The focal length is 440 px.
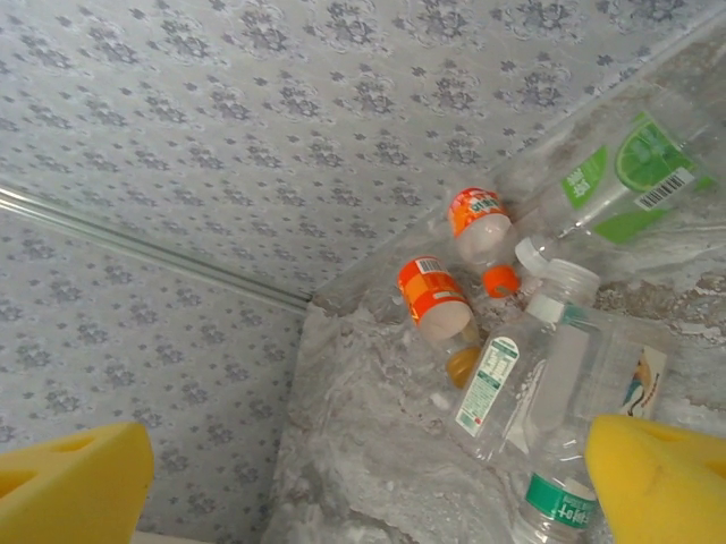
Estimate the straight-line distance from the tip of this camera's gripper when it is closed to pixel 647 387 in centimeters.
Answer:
24.9

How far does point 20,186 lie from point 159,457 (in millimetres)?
515

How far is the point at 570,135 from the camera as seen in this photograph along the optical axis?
17.20 inches

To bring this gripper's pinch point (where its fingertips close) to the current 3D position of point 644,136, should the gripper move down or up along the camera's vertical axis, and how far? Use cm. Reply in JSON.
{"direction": "up", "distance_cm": 12.7}

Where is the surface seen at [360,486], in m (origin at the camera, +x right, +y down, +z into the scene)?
(-0.005, 0.261, 0.536)

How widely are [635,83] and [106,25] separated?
51.6 centimetres

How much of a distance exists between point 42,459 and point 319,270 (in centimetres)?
79.4

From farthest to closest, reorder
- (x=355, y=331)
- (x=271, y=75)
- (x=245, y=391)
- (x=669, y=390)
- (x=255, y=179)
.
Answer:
(x=245, y=391) → (x=355, y=331) → (x=255, y=179) → (x=271, y=75) → (x=669, y=390)

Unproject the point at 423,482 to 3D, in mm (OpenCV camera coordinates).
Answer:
(60, 212, 444)

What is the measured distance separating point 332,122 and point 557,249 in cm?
30.5

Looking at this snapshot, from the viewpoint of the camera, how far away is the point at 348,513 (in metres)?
0.538

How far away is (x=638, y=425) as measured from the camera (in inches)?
3.27

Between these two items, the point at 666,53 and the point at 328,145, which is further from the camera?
the point at 328,145

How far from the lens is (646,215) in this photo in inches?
12.31

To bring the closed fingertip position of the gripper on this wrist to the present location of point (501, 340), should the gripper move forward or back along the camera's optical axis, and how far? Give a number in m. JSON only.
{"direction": "forward", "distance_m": 0.248}

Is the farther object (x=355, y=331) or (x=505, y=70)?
(x=355, y=331)

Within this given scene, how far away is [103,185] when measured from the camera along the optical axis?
2.307 feet

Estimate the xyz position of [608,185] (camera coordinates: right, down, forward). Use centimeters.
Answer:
(17.1, -6.1, 30.8)

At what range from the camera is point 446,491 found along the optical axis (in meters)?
0.415

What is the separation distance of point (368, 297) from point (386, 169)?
21.1cm

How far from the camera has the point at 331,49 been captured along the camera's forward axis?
1.442 ft

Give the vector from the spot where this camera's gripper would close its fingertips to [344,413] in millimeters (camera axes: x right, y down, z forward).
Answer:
(-30, 166, 541)

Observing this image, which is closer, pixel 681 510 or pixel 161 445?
pixel 681 510

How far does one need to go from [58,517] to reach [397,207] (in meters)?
0.609

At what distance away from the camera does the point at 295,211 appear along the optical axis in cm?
69.9

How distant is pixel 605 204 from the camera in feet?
1.020

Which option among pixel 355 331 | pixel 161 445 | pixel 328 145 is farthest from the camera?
pixel 161 445
